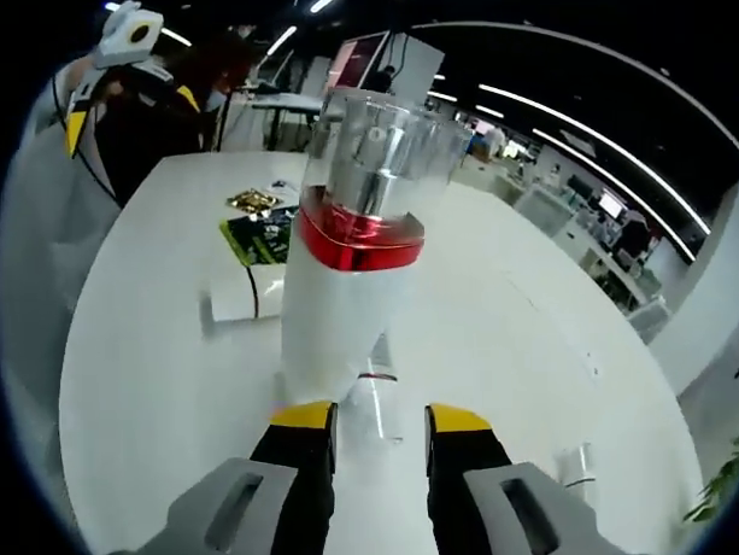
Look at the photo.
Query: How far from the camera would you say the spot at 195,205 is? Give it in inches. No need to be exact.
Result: 11
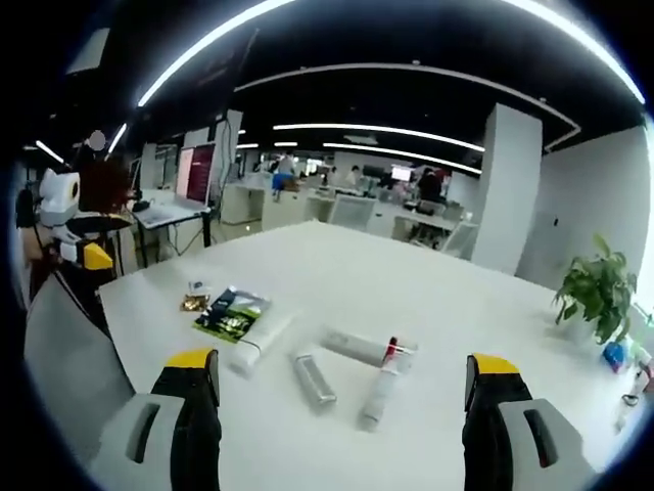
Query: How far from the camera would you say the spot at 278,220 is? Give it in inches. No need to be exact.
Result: 119
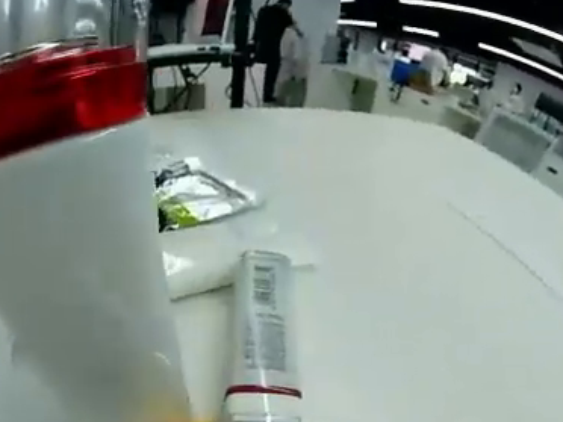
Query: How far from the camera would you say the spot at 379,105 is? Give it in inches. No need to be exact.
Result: 112
